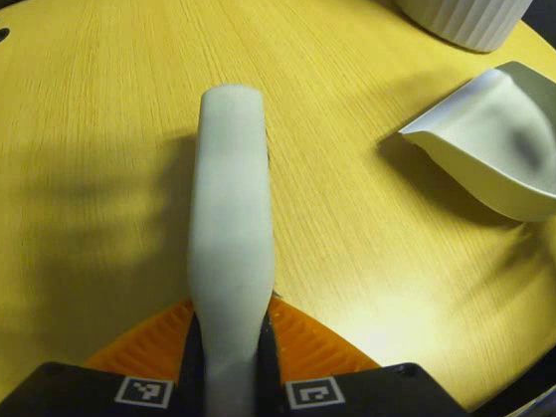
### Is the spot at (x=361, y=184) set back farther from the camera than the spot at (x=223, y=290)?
yes

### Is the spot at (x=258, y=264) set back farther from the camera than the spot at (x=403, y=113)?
no

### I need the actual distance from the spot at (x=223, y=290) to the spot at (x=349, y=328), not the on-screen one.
around 115 millimeters

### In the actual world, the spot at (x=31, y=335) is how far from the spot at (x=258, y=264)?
around 178 millimeters

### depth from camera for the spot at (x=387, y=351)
around 187 millimeters

